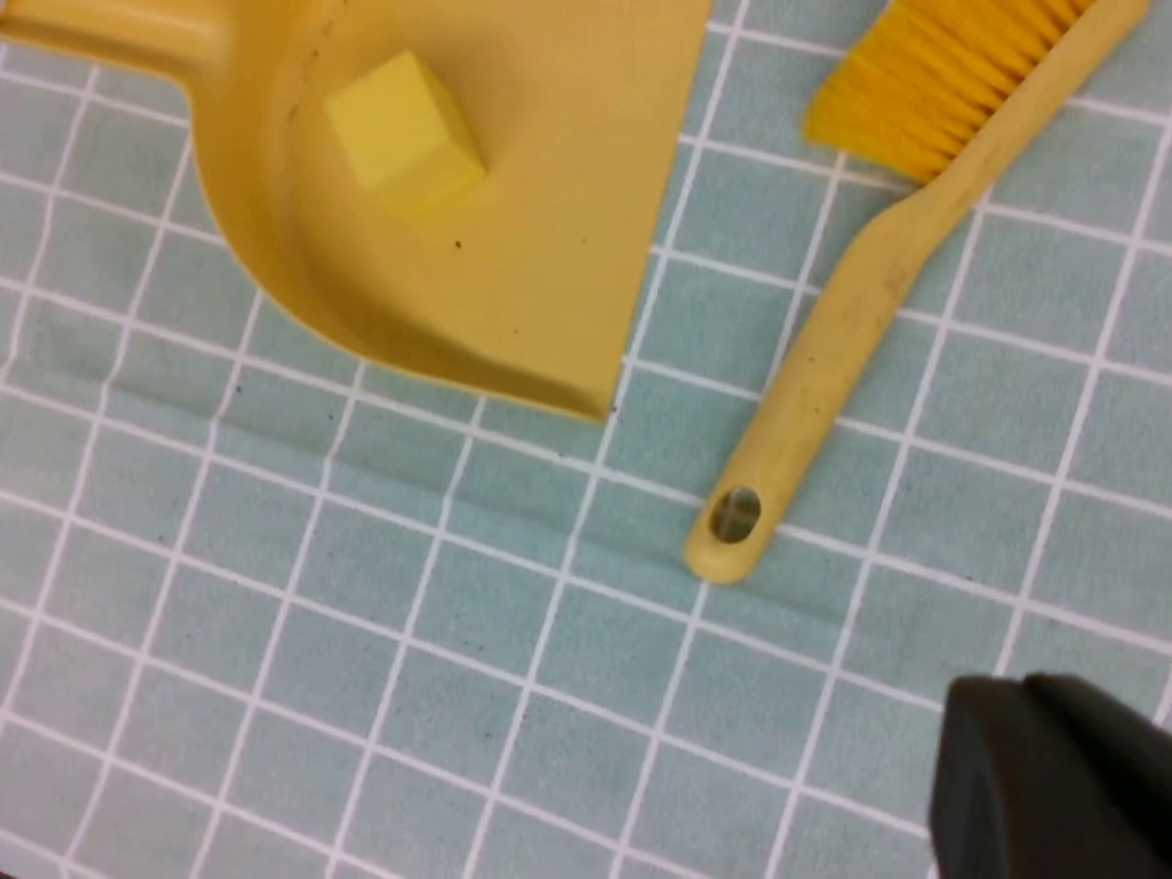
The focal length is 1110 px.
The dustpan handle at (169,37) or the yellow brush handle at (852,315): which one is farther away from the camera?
I think the dustpan handle.
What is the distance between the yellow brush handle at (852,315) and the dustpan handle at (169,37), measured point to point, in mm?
274 millimeters
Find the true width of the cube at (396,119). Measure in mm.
Around 42 millimeters across.
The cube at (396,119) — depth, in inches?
Depth: 15.3 inches.
